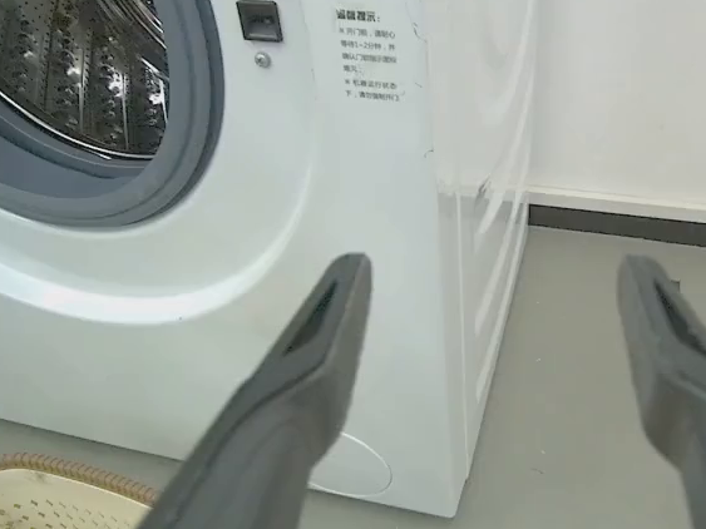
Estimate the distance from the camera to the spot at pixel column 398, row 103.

32.4 cm

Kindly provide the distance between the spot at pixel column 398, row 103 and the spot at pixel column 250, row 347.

26.2 cm

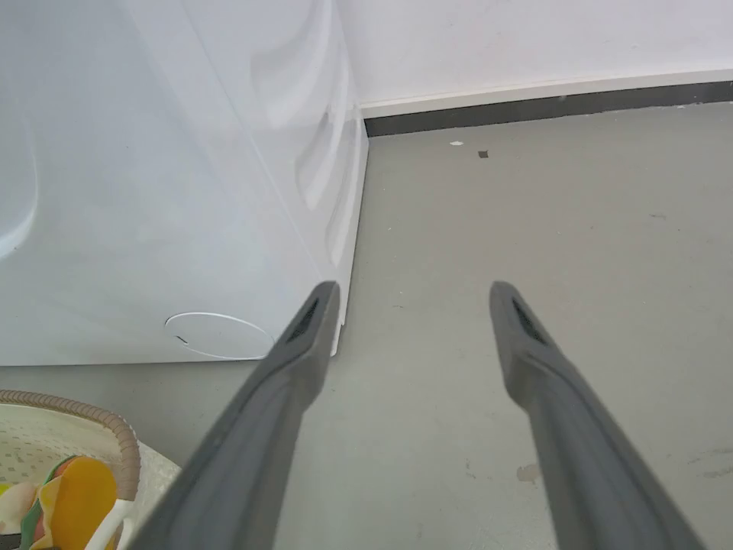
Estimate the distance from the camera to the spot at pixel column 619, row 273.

47.0 cm

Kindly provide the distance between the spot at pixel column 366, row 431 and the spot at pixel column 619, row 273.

38.7 cm

